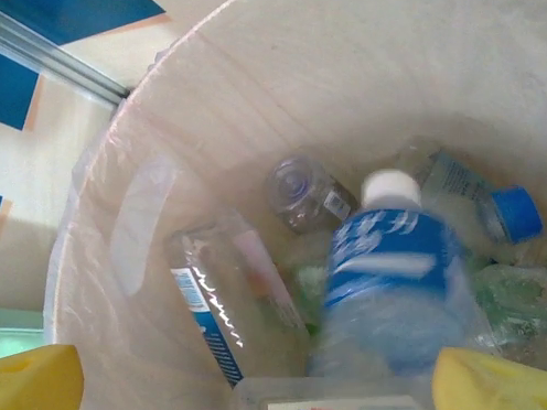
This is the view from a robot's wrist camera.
When pixel (27, 186) and the blue-labelled bottle @ (385, 279) are compared by camera distance, the farther is pixel (27, 186).
Between pixel (107, 63) and pixel (546, 114), the more distant from the lens is pixel (107, 63).
As for pixel (293, 139) and pixel (15, 55), the farther away is pixel (15, 55).
From the viewpoint of this photo, pixel (389, 57) is 229 millimetres away.
Pixel (86, 229) and the blue-labelled bottle @ (385, 279) are 155 millimetres apart.
From where the picture was taken, pixel (86, 229) is about 228 millimetres away.
